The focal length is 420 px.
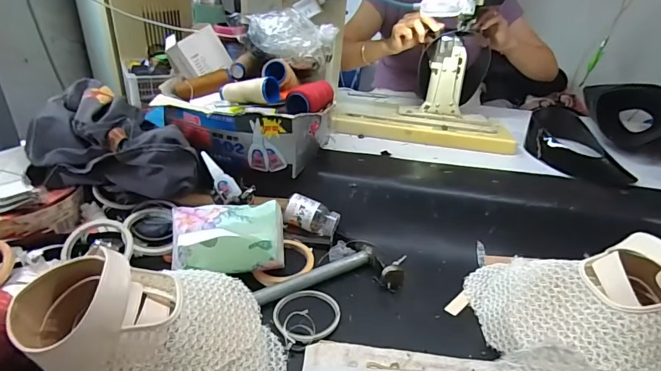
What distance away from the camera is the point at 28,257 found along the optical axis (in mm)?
570

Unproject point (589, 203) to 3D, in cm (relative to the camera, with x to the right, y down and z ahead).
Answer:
(42.8, 3.1, 69.0)

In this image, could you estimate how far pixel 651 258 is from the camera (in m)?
0.425

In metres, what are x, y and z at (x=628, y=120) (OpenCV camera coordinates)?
(0.780, -0.169, 1.090)

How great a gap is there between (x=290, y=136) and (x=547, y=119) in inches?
22.04

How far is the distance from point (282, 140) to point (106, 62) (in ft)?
5.382

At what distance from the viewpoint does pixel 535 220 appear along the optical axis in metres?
0.684

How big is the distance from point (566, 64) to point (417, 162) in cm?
182.3

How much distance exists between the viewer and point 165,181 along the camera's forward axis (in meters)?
0.628

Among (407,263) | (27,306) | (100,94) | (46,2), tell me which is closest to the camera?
(27,306)

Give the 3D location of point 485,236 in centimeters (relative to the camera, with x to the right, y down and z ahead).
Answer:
(25.5, 8.4, 68.6)

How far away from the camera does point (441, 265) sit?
649 millimetres

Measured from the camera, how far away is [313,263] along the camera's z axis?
628 millimetres

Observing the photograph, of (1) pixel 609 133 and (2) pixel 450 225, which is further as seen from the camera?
(1) pixel 609 133

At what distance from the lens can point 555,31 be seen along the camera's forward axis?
6.884 ft

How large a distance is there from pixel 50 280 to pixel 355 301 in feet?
1.184

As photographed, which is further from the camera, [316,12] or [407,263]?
[316,12]

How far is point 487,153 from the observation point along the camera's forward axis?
83.4cm

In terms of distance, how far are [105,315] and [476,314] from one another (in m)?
0.447

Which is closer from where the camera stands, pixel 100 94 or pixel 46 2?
pixel 100 94

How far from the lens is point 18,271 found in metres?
0.555

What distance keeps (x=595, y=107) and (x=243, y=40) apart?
0.826m

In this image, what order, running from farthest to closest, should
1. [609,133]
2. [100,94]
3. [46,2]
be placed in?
[46,2], [609,133], [100,94]
